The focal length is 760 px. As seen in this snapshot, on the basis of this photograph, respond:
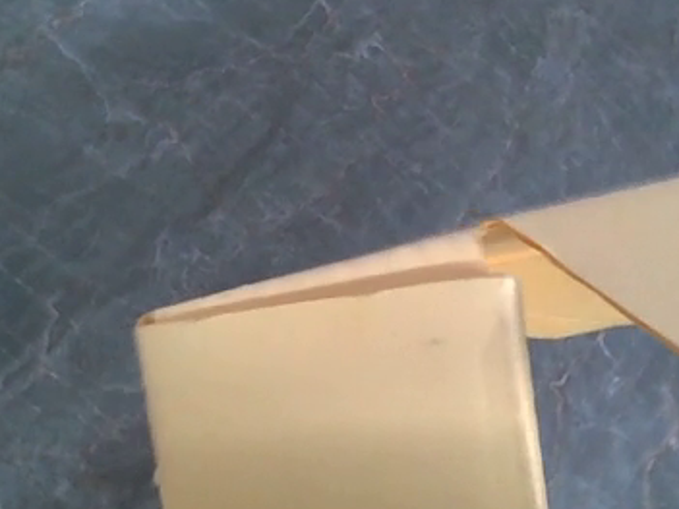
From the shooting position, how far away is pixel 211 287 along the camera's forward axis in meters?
0.29

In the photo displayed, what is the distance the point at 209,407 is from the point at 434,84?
348 mm

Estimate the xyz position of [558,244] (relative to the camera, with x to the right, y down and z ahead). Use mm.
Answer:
(23, -1, 81)

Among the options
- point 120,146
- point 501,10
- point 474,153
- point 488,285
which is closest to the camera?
point 488,285

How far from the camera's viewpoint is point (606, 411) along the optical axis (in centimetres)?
36.6

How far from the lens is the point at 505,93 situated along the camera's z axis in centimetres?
43.4

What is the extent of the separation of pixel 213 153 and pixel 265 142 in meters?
0.03

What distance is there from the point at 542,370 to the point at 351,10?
8.04 inches

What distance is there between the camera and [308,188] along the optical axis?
0.33 metres

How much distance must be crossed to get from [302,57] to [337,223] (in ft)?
0.28

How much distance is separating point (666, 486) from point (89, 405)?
0.28 m

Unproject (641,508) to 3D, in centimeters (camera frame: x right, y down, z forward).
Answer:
(14.5, 12.2, 34.9)

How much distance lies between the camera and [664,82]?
0.53 metres

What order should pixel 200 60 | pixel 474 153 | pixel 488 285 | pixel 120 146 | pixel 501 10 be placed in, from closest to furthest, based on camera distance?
1. pixel 488 285
2. pixel 120 146
3. pixel 200 60
4. pixel 474 153
5. pixel 501 10

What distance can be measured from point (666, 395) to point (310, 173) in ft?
0.73

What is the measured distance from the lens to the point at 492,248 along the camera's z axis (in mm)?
84

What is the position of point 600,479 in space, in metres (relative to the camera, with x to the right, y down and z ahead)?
(0.123, 0.106, 0.345)

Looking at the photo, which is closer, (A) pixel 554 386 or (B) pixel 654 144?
(A) pixel 554 386

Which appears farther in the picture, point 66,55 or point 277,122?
point 277,122

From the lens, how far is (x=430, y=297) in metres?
0.08

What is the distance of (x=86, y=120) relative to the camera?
29.5 cm

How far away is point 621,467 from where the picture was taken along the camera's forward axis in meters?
0.35

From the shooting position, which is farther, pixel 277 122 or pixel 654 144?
pixel 654 144
